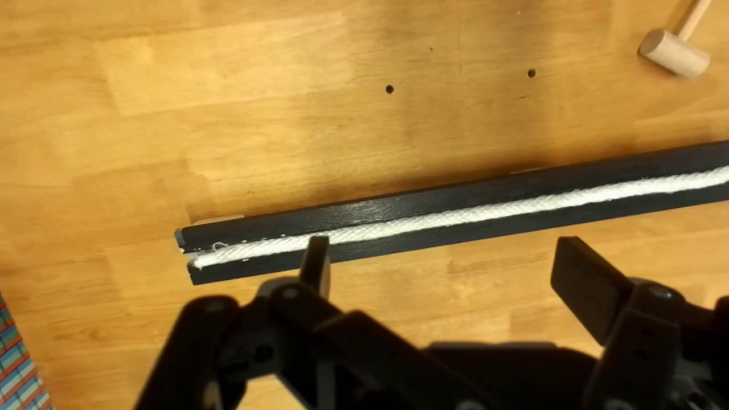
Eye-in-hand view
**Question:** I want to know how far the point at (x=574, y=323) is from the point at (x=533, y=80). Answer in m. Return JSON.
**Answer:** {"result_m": 0.328}

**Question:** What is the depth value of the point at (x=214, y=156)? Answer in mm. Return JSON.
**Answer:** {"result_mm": 488}

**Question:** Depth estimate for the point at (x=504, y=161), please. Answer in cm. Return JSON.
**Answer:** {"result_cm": 49.7}

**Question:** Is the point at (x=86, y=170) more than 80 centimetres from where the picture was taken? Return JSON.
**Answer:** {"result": false}

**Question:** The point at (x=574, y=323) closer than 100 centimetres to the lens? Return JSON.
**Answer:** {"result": true}

